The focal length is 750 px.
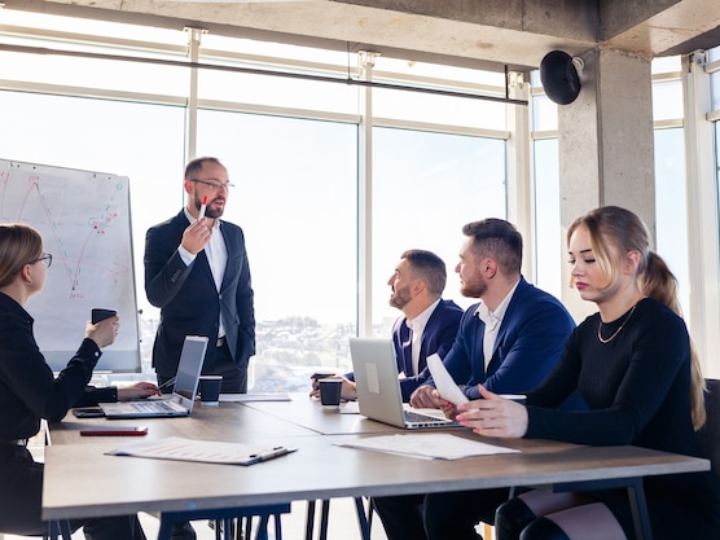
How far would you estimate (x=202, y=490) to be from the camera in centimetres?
120

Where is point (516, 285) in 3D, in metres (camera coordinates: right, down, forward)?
(0.57, 0.06, 2.77)

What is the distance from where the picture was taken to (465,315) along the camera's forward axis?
9.67 feet

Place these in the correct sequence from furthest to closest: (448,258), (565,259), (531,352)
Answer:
1. (448,258)
2. (565,259)
3. (531,352)

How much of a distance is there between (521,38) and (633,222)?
3496 millimetres

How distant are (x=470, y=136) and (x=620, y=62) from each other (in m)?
1.68

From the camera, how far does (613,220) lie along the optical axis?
2032 millimetres

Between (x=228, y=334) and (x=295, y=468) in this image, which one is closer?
(x=295, y=468)

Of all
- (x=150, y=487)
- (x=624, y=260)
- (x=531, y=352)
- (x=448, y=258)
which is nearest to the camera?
(x=150, y=487)

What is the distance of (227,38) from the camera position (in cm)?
589

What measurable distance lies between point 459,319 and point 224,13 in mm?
2724

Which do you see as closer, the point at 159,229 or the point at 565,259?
the point at 159,229

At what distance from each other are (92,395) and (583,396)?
1.60 metres

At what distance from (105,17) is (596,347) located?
4757mm

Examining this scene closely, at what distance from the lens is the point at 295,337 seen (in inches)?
237

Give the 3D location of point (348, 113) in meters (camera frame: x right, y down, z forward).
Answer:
(-0.09, -1.30, 6.24)

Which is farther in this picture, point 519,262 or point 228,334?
point 228,334

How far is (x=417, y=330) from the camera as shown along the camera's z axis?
3.25 meters

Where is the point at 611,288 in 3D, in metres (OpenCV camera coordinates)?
(0.67, 0.05, 2.02)

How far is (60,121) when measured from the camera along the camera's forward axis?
5444 mm

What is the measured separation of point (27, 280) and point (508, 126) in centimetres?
528

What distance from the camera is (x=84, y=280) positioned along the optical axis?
12.7 feet

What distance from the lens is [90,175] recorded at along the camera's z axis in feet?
13.5
